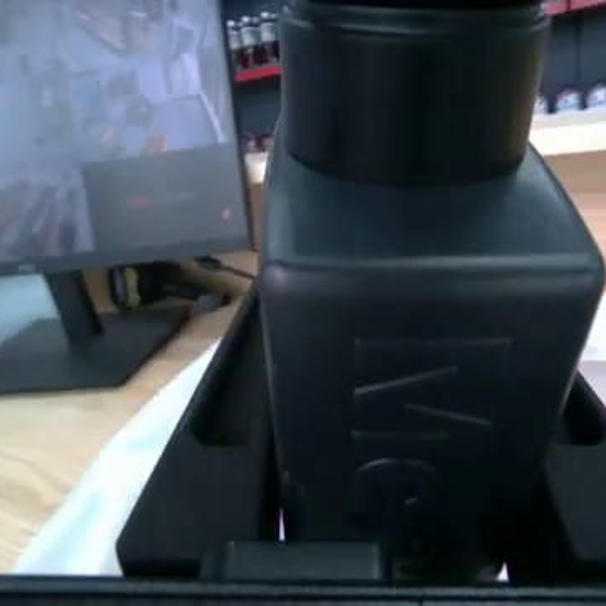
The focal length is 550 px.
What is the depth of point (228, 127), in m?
0.483
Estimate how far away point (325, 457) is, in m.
0.068
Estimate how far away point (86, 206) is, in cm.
53.1
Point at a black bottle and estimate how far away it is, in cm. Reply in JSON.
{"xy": [433, 271], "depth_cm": 5.4}
